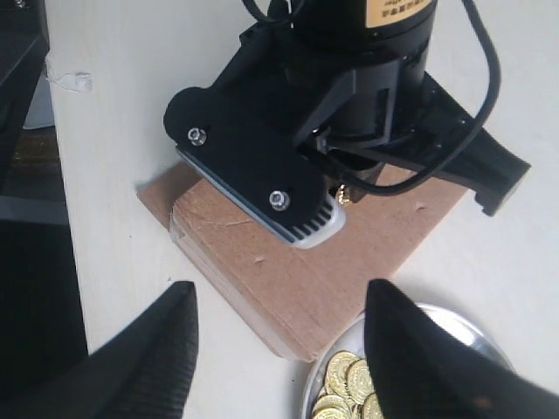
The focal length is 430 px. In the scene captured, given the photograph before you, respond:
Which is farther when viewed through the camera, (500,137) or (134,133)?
(500,137)

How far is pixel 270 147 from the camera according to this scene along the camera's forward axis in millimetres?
161

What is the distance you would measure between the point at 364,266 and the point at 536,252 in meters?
0.253

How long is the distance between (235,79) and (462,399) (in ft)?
0.472

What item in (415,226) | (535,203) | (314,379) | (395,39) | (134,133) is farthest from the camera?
(535,203)

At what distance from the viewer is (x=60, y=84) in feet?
1.318

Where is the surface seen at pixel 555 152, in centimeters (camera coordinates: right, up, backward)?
(30.7, 4.6, -48.1)

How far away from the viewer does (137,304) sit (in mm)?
357

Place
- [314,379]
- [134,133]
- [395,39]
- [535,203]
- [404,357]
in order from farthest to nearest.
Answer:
1. [535,203]
2. [134,133]
3. [314,379]
4. [395,39]
5. [404,357]

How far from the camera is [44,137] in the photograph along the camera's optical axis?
1.038m

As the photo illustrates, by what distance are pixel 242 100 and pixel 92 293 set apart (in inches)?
10.03

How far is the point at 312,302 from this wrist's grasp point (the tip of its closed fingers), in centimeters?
16.2

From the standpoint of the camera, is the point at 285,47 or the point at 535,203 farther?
the point at 535,203

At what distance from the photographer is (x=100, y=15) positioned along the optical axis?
0.430 metres

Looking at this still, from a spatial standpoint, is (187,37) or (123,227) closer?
(123,227)

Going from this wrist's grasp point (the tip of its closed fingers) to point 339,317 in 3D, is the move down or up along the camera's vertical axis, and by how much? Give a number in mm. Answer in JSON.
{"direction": "down", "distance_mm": 47}

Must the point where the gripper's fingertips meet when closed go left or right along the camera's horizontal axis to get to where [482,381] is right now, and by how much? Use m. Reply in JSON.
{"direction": "right", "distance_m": 0.035}

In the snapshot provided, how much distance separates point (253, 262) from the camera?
0.914 ft

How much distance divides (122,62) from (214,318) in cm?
25.7

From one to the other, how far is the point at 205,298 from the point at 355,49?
0.872 ft

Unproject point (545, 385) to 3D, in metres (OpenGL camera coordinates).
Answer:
(0.246, -0.177, -0.398)

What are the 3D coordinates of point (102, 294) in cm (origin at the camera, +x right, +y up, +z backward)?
(-14.4, -8.3, -35.5)

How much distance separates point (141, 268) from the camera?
0.366 m

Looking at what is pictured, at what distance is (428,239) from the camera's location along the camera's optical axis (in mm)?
422

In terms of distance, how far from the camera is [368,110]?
178 mm

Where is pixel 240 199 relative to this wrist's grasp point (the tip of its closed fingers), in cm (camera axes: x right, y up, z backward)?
(-1.3, 3.0, -3.9)

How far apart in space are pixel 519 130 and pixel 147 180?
1.312 feet
